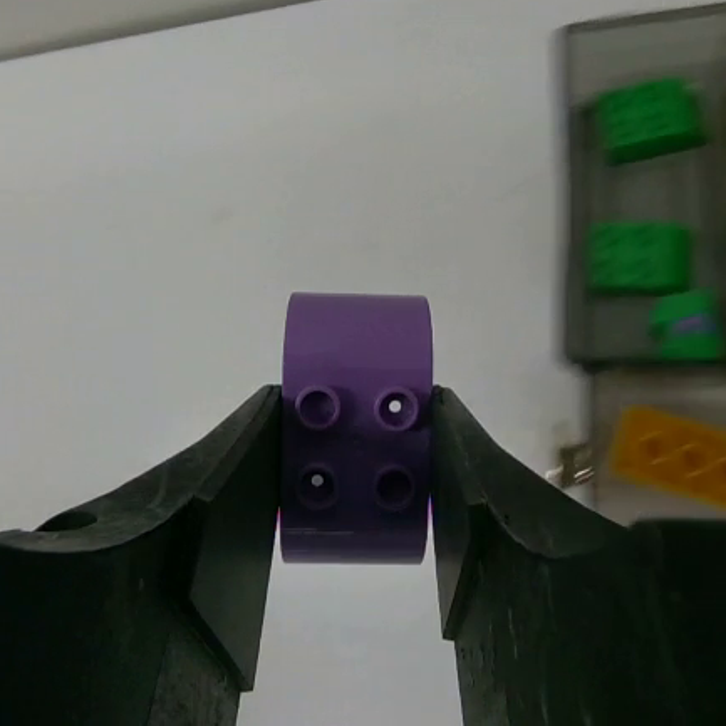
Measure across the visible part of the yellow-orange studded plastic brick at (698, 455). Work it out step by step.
Real size ~ 3.1 cm
Opposite edges: (687, 495), (707, 426)
Apparent size = sqrt((707 - 687)**2 + (495 - 426)**2) = 72 px
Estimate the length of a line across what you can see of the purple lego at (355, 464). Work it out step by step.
Real size ~ 5.7 cm
Opposite edges: (354, 563), (358, 296)
Apparent size = sqrt((358 - 354)**2 + (563 - 296)**2) = 267 px
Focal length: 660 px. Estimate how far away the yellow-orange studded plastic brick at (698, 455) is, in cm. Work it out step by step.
Distance = focal length * real size / apparent size = 660 * 3.1 / 72 = 28.4 cm
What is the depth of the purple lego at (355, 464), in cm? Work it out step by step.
Distance = focal length * real size / apparent size = 660 * 5.7 / 267 = 14.1 cm
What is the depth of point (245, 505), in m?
0.103
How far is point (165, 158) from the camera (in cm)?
44.1
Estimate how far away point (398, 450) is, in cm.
13.7
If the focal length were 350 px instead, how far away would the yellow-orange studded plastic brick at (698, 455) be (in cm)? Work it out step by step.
Distance = focal length * real size / apparent size = 350 * 3.1 / 72 = 15.1 cm
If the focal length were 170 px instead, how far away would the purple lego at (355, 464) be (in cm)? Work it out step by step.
Distance = focal length * real size / apparent size = 170 * 5.7 / 267 = 3.6 cm
